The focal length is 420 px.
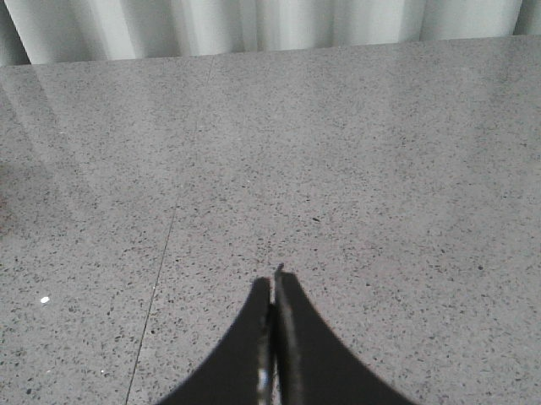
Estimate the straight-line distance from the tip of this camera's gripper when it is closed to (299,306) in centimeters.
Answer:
2.4

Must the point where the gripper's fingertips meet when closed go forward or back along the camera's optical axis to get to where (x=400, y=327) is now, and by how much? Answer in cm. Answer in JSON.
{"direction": "forward", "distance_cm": 15.4}

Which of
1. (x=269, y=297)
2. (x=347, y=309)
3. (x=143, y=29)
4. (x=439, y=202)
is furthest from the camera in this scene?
(x=143, y=29)

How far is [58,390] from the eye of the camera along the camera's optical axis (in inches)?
9.96

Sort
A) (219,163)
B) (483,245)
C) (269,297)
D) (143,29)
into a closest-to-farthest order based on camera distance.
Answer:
1. (269,297)
2. (483,245)
3. (219,163)
4. (143,29)

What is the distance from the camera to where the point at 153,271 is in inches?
12.50

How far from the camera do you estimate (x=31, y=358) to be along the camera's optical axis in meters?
0.270

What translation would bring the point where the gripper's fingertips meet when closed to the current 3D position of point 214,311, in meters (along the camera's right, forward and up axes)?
(-0.040, 0.171, -0.050)

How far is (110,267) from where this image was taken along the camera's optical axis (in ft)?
1.059

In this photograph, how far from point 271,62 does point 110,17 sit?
0.236 metres

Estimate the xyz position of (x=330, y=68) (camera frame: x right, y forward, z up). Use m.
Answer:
(0.084, 0.564, 0.168)

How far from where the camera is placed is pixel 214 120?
1.578ft

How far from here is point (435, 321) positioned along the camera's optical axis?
273mm

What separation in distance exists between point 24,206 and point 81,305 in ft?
0.468

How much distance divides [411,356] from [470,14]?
532 mm

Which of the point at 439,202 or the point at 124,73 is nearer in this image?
the point at 439,202

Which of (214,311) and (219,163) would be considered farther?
(219,163)

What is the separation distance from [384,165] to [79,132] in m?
0.337

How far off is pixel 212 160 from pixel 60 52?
1.260 ft

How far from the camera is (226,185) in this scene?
15.34 inches

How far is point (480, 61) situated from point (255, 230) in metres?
0.412

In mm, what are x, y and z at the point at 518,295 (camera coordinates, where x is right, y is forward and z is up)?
(169, 284, -70)

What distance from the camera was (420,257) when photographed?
0.312 meters

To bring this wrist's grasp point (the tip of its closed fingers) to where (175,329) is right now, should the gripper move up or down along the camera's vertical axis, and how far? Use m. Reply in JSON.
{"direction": "down", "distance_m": 0.059}

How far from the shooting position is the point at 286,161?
41.2 cm

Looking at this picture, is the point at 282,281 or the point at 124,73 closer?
the point at 282,281

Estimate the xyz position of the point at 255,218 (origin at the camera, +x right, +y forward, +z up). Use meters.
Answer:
(-0.010, 0.354, -0.022)
